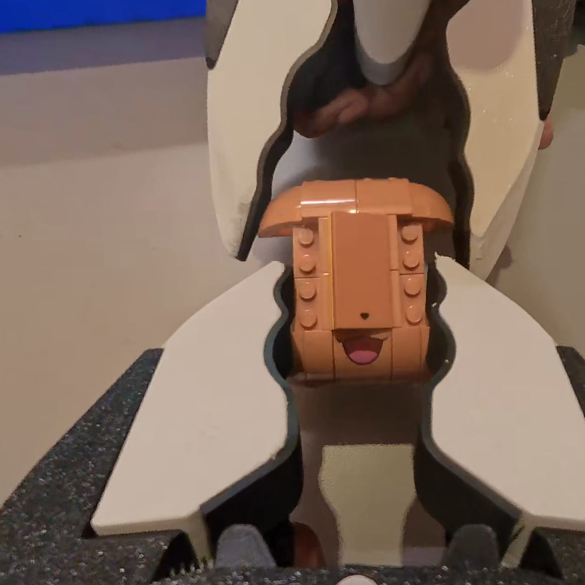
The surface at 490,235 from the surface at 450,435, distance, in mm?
81
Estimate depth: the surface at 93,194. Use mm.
230
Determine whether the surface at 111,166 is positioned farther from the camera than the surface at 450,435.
yes
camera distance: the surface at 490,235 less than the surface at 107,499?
no
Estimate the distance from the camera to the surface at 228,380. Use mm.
87
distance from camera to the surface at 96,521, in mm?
66
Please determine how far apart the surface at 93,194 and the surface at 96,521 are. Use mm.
192
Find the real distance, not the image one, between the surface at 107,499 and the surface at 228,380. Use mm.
26
